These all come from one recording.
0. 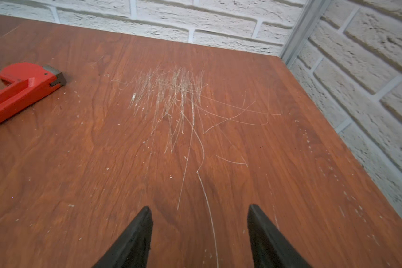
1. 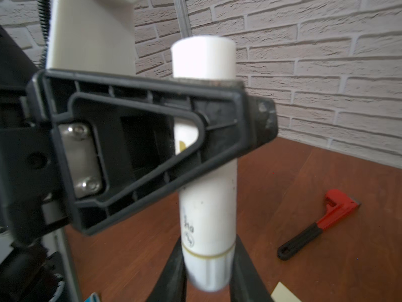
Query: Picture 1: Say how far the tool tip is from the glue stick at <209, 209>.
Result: 4.3 cm.
